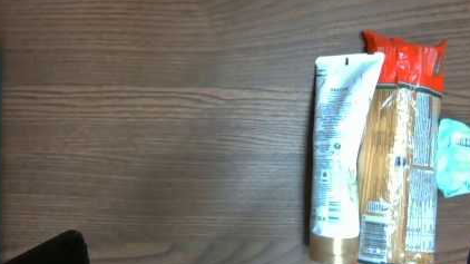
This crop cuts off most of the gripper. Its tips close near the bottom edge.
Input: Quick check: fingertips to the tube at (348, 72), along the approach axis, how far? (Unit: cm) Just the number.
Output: 28.8
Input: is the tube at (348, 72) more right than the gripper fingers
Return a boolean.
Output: True
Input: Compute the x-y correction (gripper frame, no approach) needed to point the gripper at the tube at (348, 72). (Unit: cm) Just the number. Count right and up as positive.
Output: 7.8, -4.5
